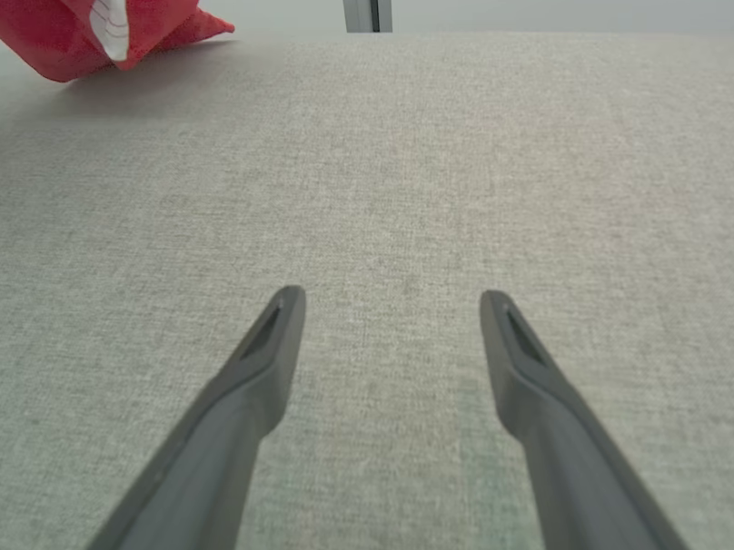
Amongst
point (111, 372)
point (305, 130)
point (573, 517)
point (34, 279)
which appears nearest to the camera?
point (573, 517)

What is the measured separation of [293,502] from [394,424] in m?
0.031

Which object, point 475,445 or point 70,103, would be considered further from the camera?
point 70,103

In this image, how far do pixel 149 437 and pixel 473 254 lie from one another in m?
0.114

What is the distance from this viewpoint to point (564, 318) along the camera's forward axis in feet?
0.444

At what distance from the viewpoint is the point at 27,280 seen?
0.167 metres

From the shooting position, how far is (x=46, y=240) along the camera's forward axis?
0.181 meters

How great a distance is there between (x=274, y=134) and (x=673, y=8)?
1.873ft

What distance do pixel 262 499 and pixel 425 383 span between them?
2.01 inches

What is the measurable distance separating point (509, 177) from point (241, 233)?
11.0cm

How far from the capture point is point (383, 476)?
11.1cm

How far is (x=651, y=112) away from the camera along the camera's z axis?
21.2 centimetres

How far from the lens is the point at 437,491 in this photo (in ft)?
0.350

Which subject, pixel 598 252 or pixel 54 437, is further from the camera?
pixel 598 252

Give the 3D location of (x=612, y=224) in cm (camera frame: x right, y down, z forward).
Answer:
(9.2, -1.9, 16.0)

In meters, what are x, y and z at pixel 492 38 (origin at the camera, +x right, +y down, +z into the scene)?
(0.086, -0.162, 0.298)

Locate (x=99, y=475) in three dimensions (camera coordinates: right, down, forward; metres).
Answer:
(-0.070, 0.052, 0.119)

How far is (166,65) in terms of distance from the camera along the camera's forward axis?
0.292 meters

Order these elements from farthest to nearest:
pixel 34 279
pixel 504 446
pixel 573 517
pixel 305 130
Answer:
pixel 305 130, pixel 34 279, pixel 504 446, pixel 573 517

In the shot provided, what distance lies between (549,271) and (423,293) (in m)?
0.044

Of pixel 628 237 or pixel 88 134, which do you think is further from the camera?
pixel 88 134

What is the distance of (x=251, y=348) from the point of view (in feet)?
0.294

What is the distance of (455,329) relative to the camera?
13.6 cm
